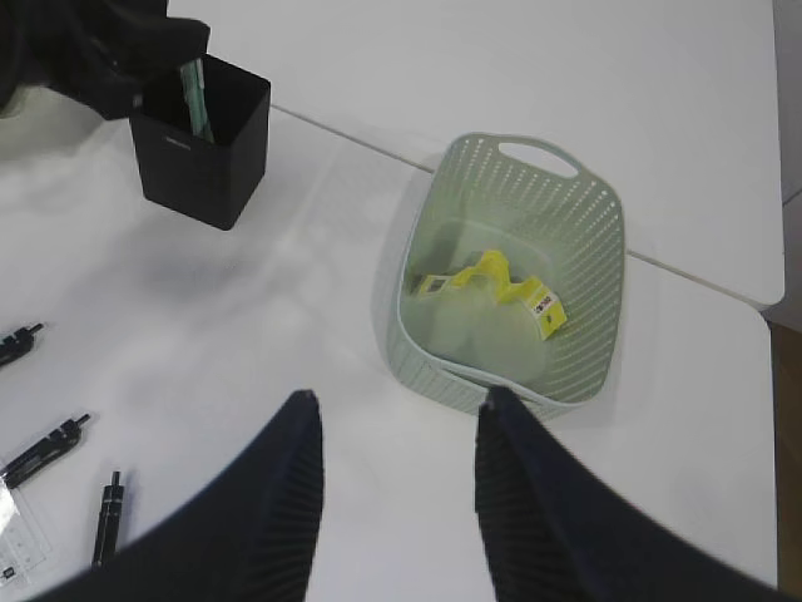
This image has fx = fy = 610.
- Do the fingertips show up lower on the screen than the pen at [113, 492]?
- No.
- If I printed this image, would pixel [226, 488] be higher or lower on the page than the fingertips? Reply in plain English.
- In the image, pixel [226, 488] appears lower than the fingertips.
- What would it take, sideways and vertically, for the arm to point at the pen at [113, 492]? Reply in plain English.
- Relative to where the gripper currently aims, the pen at [113, 492] lies 0.168 meters to the left and 0.198 meters down.
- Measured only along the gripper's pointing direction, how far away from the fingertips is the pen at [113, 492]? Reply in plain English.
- For the fingertips to be even with the pen at [113, 492], the arm must advance 0.190 meters.
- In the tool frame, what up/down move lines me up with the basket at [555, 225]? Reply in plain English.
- For the arm to point straight at the basket at [555, 225], its up/down shift in gripper coordinates is 0.106 meters down.
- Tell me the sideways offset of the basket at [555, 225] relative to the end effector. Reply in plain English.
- For the fingers to line up with the basket, the hand should shift 0.144 meters to the right.
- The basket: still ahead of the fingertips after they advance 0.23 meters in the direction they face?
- Yes.
